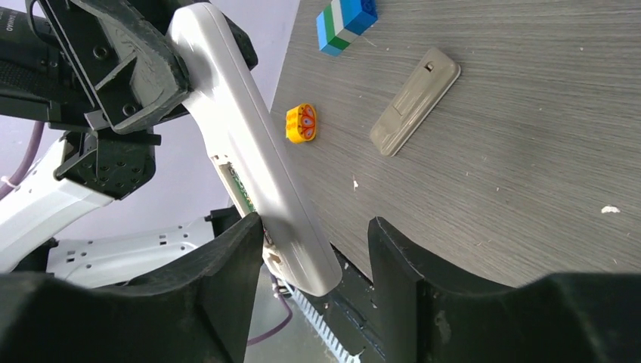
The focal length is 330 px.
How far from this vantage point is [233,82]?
4.80 inches

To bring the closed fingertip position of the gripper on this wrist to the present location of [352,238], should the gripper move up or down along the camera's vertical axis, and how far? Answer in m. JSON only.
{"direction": "down", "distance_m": 0.062}

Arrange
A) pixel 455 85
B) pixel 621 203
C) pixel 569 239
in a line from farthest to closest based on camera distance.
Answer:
1. pixel 455 85
2. pixel 569 239
3. pixel 621 203

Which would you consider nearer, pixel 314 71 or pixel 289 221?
pixel 289 221

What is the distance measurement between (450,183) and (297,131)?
27.2 cm

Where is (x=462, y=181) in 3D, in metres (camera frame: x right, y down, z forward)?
(0.145, -0.002, 0.336)

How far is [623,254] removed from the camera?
232 millimetres

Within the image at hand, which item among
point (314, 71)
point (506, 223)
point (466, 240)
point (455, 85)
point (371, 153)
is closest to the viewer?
point (506, 223)

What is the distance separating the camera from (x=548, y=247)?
10.62 inches

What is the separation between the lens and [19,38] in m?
0.207

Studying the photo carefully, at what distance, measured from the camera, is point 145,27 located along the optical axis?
123 millimetres

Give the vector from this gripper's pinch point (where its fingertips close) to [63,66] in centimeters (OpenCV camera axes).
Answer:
(-17.7, -9.7, 7.5)

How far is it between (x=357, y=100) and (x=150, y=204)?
0.534 meters

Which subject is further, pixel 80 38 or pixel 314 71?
pixel 314 71

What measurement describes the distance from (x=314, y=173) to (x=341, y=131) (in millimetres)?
89

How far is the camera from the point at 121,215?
707 mm

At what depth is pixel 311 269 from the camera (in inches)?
5.74

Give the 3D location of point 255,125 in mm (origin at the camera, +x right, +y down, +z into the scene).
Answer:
(-26, -22, 128)

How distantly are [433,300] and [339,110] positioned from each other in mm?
467

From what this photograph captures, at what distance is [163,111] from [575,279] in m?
0.156

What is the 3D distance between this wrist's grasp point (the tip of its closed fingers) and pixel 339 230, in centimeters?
34.1

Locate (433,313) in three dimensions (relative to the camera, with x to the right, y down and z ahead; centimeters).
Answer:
(2.2, 2.6, 6.4)

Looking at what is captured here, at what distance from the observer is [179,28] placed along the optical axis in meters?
0.117

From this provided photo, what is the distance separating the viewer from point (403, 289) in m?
0.087

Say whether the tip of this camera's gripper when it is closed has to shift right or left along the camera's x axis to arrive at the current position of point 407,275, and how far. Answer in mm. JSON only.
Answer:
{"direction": "right", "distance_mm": 25}

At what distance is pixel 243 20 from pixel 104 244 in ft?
1.619

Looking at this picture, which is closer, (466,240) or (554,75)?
(554,75)
